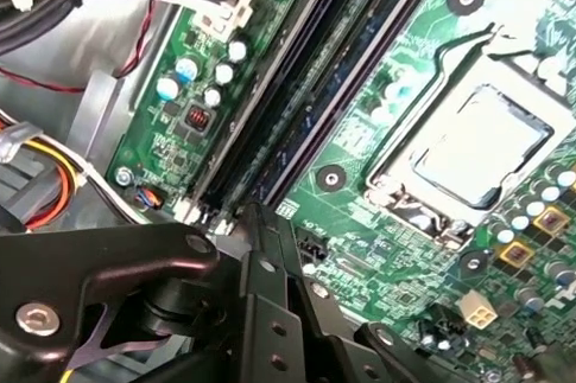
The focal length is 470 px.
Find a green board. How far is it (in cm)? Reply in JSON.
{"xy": [164, 159], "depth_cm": 19.1}
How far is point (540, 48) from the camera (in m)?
0.16
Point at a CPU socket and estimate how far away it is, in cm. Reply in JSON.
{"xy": [483, 125], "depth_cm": 16.8}
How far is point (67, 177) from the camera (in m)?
0.18
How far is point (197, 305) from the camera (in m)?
0.12
